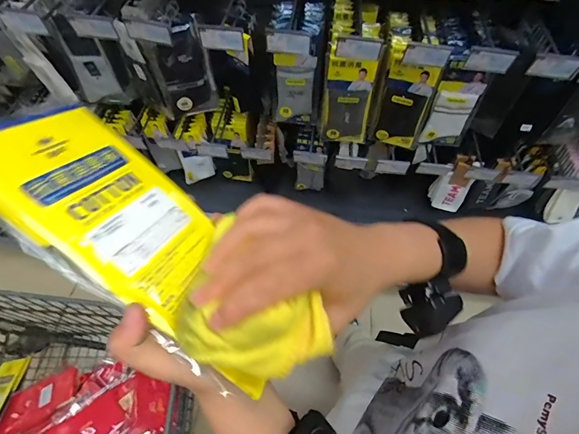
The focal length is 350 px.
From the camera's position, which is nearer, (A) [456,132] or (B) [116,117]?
(A) [456,132]

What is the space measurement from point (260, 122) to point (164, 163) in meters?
0.384

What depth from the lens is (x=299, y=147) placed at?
101.2cm

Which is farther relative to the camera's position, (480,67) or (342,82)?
(342,82)

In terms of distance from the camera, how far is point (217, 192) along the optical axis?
118.0cm

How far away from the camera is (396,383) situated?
369 mm

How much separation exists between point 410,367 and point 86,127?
14.16 inches

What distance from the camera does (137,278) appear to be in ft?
0.740

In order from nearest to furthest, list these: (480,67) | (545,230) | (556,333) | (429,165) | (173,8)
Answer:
(556,333) → (545,230) → (480,67) → (173,8) → (429,165)

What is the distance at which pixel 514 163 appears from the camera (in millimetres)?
953

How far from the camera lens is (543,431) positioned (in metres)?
0.186

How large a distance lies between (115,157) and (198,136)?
76.6 centimetres

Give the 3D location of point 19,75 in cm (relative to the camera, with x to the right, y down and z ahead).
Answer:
(-71.8, -37.7, 96.6)

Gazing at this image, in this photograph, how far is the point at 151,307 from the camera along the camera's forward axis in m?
0.219

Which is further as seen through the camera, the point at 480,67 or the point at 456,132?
the point at 456,132

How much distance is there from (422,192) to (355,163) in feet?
1.205

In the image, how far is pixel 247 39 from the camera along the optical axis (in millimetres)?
713

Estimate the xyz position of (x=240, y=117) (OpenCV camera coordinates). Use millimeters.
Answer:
(-136, -279, 991)

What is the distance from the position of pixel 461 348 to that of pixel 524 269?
0.328 ft

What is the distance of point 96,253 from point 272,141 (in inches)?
31.84

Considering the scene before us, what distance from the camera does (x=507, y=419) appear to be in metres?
0.205

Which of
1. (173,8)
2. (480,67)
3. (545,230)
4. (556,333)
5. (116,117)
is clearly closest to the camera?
(556,333)

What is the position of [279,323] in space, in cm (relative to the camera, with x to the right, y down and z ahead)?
(-0.6, 5.9, 19.3)
